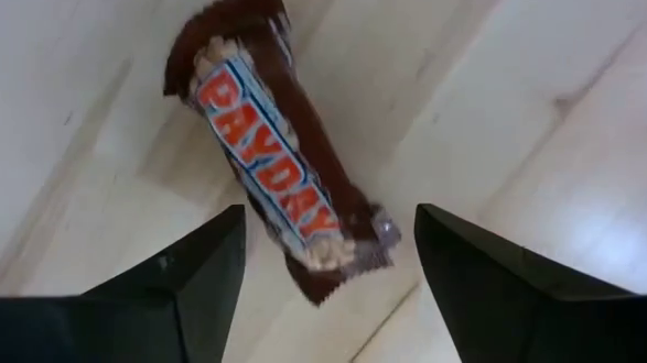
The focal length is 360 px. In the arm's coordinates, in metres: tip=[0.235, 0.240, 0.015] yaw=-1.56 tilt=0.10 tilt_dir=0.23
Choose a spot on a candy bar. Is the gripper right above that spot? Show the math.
Candy bar: pixel (276, 182)
Spot straight below the gripper: (340, 224)
Error right in the image ≈ -0.019 m
Error up in the image ≈ 0.015 m
Image right, in the arm's axes = (cos(yaw), sin(yaw)) = (cos(-1.56), sin(-1.56)) = (0.011, -1.000)
Image up, in the arm's axes = (-sin(yaw), cos(yaw)) = (1.000, 0.011)
Move = error right × image right + error up × image up = -0.019 × (0.011, -1.000) + 0.015 × (1.000, 0.011) = (0.015, 0.019) m
Target = tip + move = (0.235, 0.240) + (0.015, 0.019) = (0.250, 0.259) m
Distance to move = √(0.015² + 0.019²) = 0.024 m
Lined up (within 0.02 m)? 0.024 ≥ 0.02, so no
